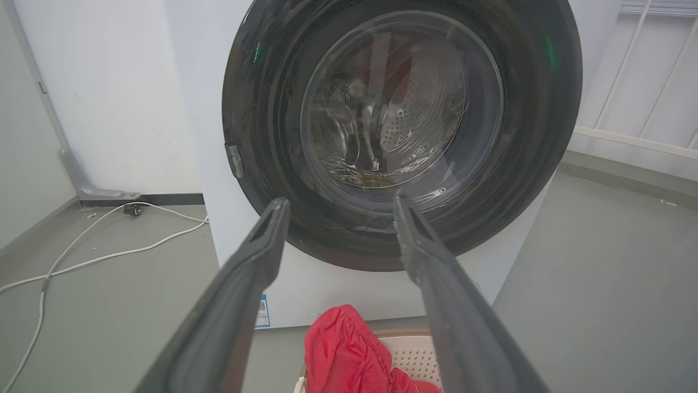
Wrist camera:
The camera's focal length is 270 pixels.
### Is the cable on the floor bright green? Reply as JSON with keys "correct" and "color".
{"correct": false, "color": "white"}

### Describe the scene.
A white front-loading washing machine with a dark round door frame stands on a grey floor. In front of it is a light-coloured basket with red cloth in it, and a pale cable lies on the floor to the left. Two dark gripper fingers reach in from the bottom of the view.

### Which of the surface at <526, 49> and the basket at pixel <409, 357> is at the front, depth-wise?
surface at <526, 49>

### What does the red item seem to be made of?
It seems to be made of soft fabric.

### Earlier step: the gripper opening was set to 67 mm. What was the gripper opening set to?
67 mm

